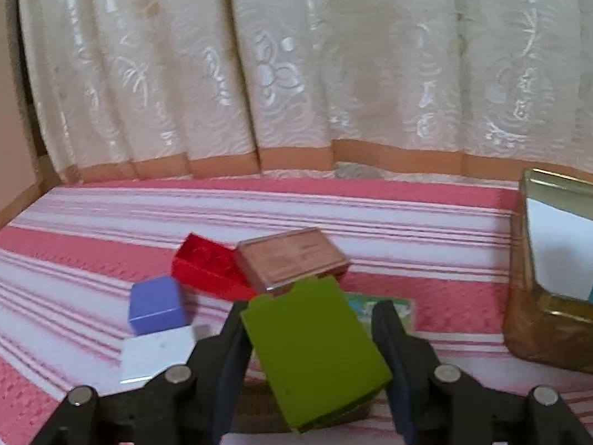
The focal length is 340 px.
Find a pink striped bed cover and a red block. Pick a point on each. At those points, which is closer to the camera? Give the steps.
Pink striped bed cover: pixel (45, 400), depth ≈ 14.8 cm
Red block: pixel (206, 264), depth ≈ 22.0 cm
Depths: 14.8 < 22.0
Closer: pink striped bed cover
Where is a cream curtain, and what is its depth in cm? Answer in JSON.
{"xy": [323, 39], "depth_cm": 35.1}
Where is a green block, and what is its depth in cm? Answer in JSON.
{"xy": [314, 353], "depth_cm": 9.0}
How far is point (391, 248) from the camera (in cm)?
28.1
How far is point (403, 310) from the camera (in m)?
0.184
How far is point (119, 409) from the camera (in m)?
0.066
